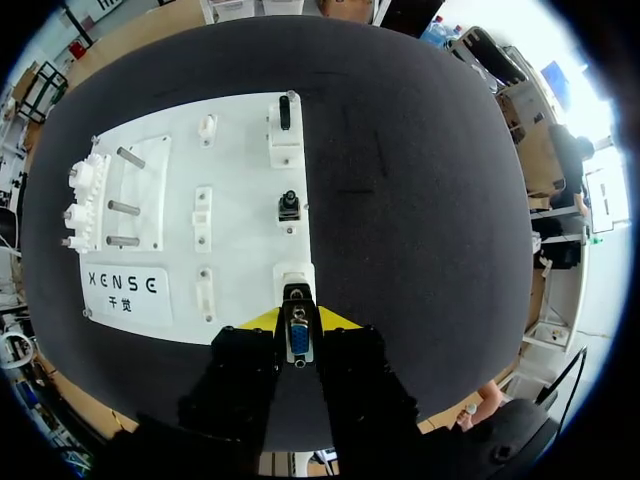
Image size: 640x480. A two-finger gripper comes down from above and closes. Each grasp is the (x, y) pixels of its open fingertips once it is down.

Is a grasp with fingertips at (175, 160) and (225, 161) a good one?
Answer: No

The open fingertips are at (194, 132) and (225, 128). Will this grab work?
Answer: Yes

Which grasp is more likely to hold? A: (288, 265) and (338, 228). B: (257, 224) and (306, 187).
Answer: B

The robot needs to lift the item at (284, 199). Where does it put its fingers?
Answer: [[266, 211], [312, 212]]

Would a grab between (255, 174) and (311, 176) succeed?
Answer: No

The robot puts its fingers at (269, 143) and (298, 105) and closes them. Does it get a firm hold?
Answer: Yes

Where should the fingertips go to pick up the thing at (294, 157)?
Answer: [[256, 129], [312, 121]]

